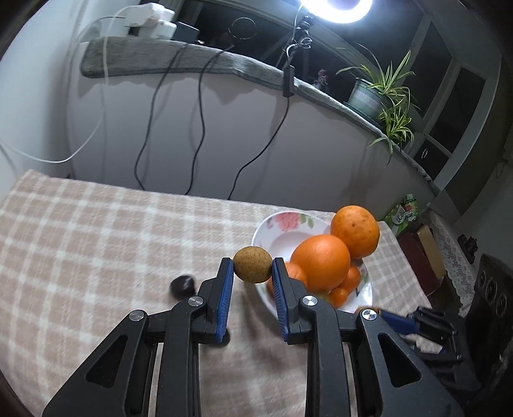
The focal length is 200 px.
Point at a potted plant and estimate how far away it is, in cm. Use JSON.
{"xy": [382, 93], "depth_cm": 39.3}
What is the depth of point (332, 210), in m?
0.66
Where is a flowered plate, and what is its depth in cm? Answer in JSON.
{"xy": [273, 225], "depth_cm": 23.9}
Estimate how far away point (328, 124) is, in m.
0.41
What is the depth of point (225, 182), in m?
0.48
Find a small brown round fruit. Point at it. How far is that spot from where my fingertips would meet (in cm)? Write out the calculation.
Where the fingertips would meet: pixel (252, 264), depth ≈ 13.1 cm
Small brown round fruit: pixel (252, 265), depth ≈ 11.7 cm
Ahead = object depth − fingertip depth = 11.7 − 13.1 = -1.4 cm
Right of the fingertips ≈ 0.0 cm
Down from the fingertips ≈ -0.3 cm
Distance = √(ahead² + right² + down²) = √((-1.4)² + 0.0² + (-0.3)²) = 1.4 cm
